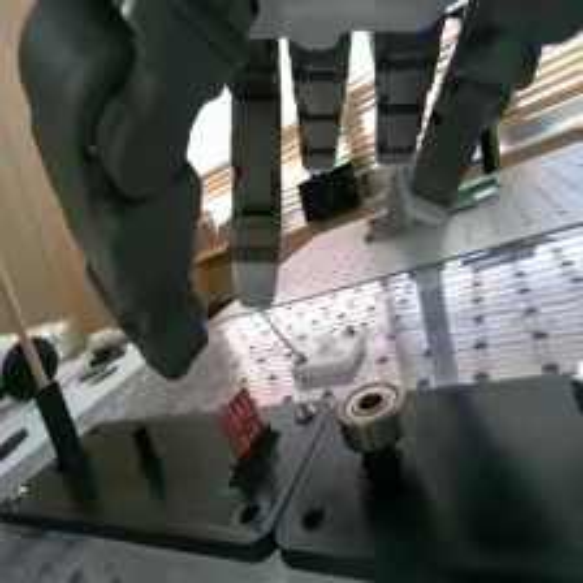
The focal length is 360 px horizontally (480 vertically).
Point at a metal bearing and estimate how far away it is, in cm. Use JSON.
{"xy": [368, 415], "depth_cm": 11.9}
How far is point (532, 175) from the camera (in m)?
0.472
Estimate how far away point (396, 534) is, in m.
0.099
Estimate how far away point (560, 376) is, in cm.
12.7
